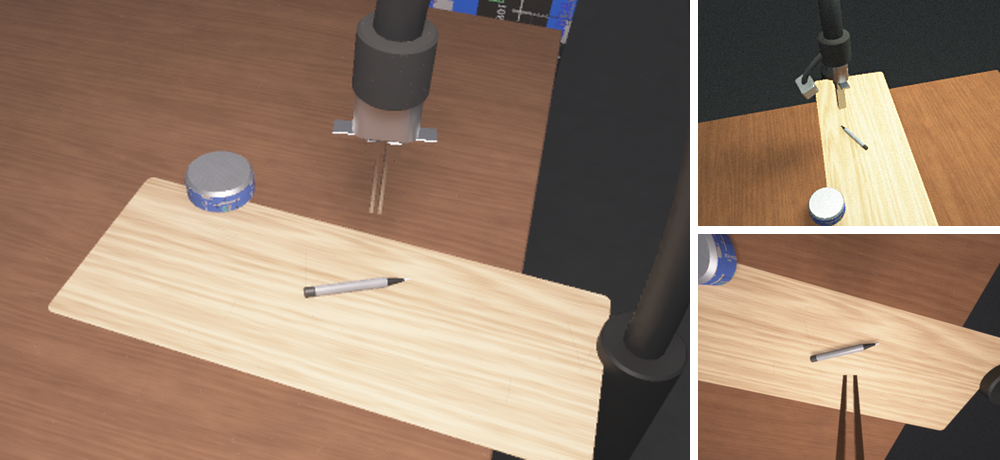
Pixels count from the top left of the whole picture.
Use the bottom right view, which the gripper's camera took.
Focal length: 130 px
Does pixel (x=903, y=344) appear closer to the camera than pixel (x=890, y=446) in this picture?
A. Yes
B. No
A.
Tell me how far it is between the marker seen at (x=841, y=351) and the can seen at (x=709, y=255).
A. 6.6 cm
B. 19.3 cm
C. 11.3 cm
B.
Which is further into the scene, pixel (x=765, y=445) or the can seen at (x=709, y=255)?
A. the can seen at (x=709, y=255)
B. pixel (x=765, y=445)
B.
